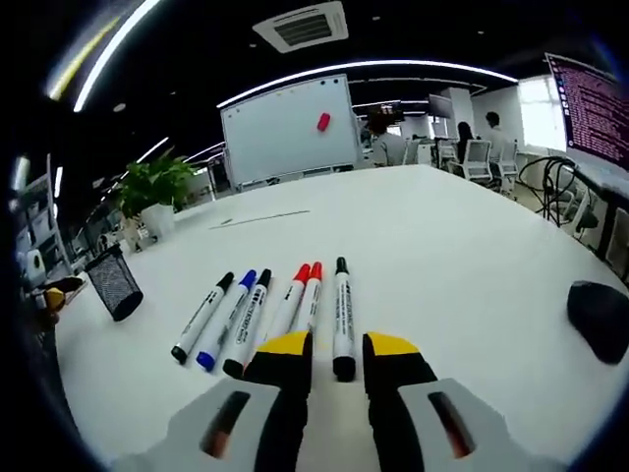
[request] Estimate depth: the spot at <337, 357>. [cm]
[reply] 10.9 centimetres
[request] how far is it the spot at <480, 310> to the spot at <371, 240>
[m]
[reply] 0.171 metres
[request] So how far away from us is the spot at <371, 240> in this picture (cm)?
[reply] 27.3 centimetres
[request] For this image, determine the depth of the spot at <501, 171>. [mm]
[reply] 2318 millimetres
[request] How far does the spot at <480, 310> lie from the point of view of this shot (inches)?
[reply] 4.9 inches
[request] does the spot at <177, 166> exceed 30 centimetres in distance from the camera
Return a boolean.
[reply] true
